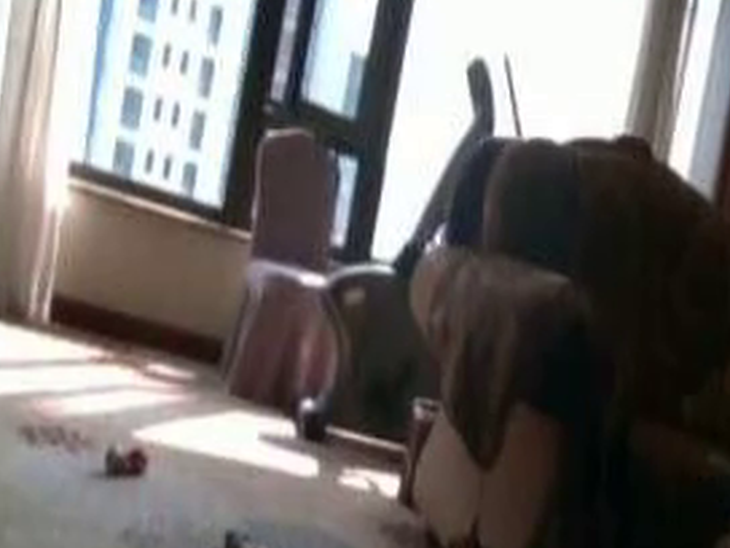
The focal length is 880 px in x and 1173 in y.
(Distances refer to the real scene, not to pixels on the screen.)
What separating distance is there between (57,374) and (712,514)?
2.314 metres

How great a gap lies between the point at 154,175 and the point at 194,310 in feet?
1.670

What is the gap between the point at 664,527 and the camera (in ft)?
5.883

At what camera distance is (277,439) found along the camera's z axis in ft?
10.477

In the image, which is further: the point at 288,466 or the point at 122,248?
the point at 122,248

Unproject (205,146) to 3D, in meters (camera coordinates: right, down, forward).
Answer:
(-0.732, -0.441, 4.323)

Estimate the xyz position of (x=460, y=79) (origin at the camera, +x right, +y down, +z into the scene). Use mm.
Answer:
(491, -733, 4472)

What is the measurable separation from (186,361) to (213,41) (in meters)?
1.129

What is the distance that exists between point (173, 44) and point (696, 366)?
2.757 meters

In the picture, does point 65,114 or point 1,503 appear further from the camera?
point 65,114

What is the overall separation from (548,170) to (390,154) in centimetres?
210.0

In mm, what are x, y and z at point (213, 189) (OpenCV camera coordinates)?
(-701, -292, 4339)

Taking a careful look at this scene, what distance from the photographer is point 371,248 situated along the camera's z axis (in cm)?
439.4

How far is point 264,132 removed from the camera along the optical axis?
14.156 ft

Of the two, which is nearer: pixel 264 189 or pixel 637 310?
pixel 637 310

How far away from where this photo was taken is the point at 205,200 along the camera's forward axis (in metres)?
4.339

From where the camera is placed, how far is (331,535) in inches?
93.92

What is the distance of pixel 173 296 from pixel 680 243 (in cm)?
247.6

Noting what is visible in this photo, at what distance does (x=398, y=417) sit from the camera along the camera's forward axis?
3526mm

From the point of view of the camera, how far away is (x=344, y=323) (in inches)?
136.38

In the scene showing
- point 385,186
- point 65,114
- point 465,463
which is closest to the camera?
point 465,463

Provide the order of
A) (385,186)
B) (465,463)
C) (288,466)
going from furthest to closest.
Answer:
(385,186)
(288,466)
(465,463)

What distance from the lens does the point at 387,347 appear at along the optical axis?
3.518 meters
